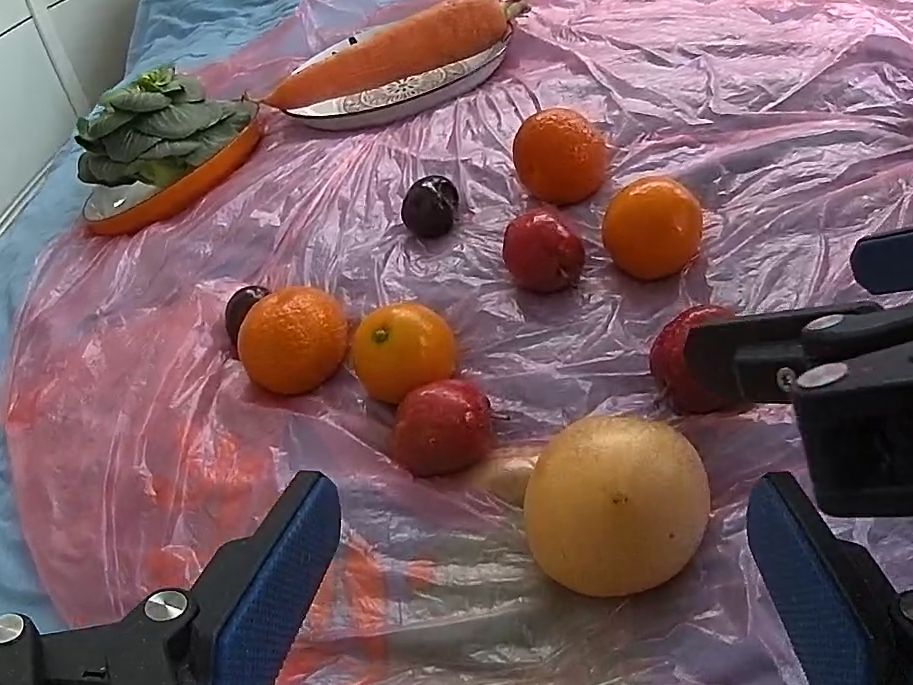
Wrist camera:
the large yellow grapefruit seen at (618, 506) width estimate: 0.05 m
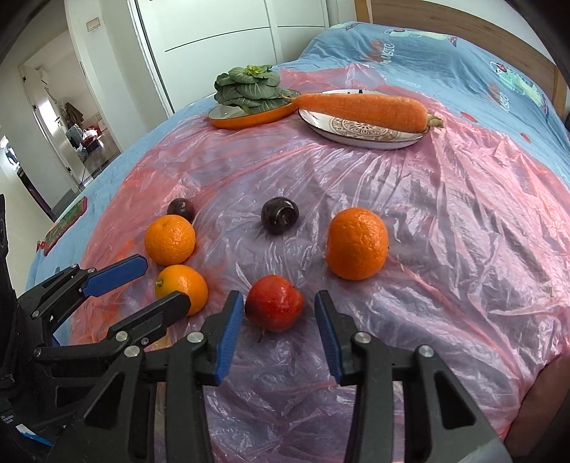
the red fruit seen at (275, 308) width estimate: 0.03 m
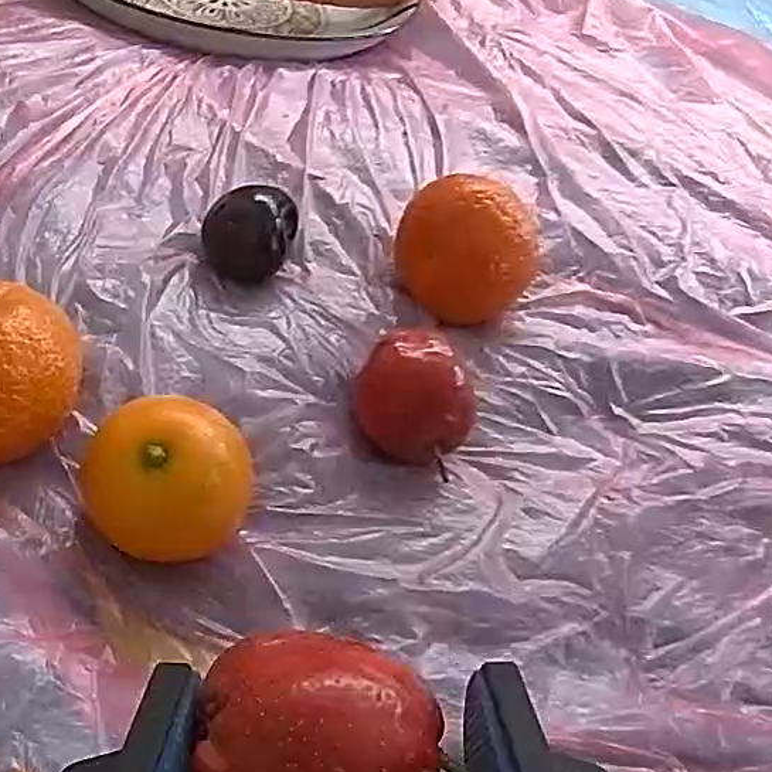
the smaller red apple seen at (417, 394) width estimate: 0.03 m
